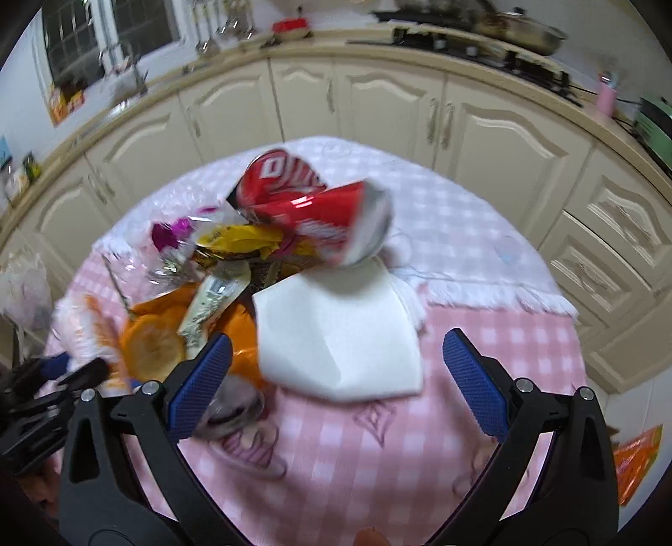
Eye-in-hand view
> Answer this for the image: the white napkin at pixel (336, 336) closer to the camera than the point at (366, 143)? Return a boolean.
True
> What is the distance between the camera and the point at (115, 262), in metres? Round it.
Close to 0.22 metres.
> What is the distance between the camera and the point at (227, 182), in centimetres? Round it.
It's about 28 centimetres away.
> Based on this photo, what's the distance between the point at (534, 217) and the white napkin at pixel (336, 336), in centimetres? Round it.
About 71 centimetres, straight-line.
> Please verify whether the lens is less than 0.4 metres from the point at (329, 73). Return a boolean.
False
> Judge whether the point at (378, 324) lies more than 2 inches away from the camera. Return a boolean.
True
